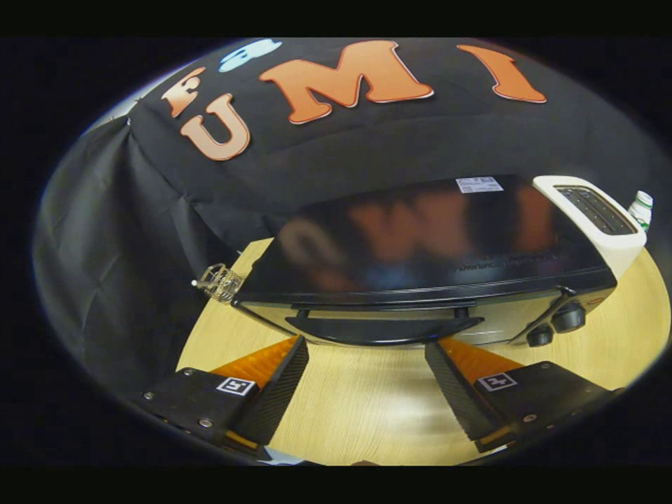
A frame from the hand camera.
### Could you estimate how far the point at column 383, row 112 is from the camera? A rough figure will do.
Approx. 391 mm

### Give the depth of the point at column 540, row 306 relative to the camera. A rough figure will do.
Approx. 119 mm

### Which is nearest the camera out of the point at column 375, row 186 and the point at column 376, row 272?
The point at column 376, row 272

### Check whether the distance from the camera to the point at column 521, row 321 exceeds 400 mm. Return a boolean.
False

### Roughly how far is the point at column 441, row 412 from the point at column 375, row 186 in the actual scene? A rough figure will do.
Approx. 566 mm

